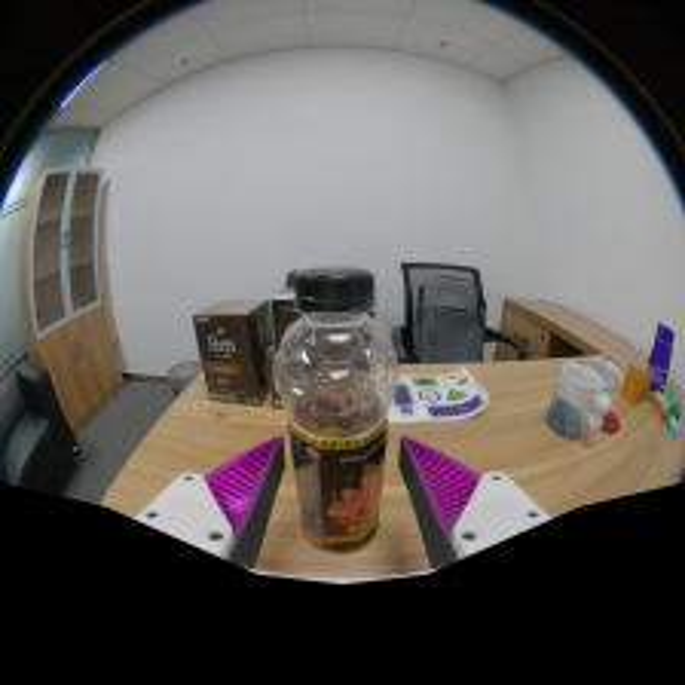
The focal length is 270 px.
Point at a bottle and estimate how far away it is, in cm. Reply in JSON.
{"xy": [334, 368], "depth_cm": 12.7}
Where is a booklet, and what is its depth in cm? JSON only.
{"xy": [451, 396], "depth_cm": 42.3}
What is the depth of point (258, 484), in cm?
9.9
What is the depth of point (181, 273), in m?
1.492
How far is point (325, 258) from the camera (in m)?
1.510
